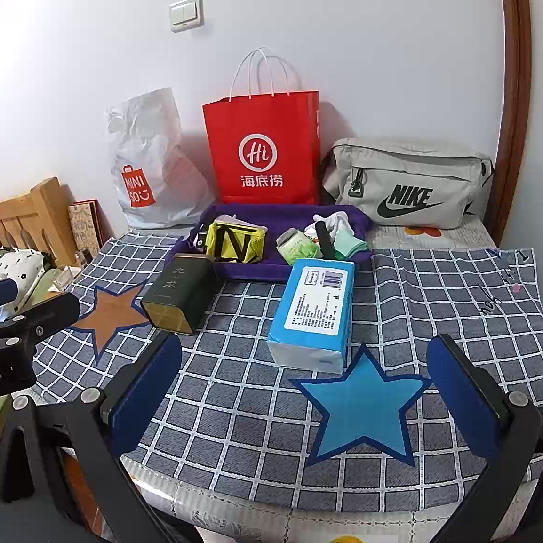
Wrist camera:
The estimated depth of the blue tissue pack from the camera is 323 millimetres.
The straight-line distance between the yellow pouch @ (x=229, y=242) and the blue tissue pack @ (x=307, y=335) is 268 millimetres.
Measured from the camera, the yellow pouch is 521 millimetres away.
